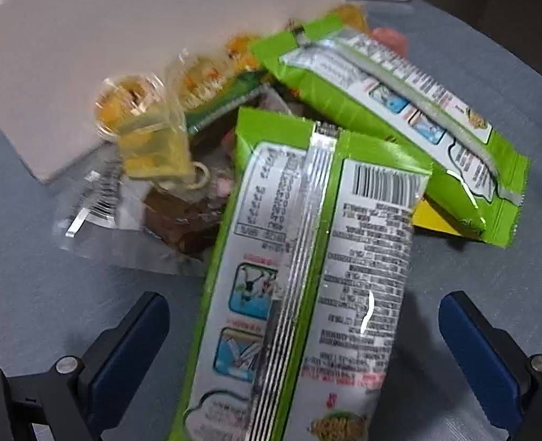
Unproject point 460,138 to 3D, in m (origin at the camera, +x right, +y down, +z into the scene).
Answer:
(0.089, -0.038, 0.132)

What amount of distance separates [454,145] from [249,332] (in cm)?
11.9

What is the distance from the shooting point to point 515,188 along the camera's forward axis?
0.434ft

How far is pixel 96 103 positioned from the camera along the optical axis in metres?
0.174

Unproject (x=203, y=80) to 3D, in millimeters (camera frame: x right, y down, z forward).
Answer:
(-42, -83, 182)

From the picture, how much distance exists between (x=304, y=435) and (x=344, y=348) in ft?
0.112

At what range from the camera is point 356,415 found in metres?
0.092

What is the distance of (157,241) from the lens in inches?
5.85

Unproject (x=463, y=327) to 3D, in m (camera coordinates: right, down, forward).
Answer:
(0.059, 0.035, 0.086)

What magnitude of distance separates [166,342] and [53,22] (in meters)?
0.168

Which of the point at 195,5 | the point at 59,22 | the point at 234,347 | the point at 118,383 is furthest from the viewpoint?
the point at 195,5

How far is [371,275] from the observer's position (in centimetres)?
10.3

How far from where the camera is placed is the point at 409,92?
0.142 meters

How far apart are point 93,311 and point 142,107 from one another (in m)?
0.111

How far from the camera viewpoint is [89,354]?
7.7 centimetres

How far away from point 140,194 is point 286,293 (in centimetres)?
9.2

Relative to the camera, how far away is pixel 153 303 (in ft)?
0.344

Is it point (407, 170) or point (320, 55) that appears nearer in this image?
point (407, 170)

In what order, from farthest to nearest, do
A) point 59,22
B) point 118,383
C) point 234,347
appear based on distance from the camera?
point 59,22 > point 234,347 > point 118,383

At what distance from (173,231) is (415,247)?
114 millimetres

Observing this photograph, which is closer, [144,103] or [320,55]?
[320,55]

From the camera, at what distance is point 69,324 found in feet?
0.438
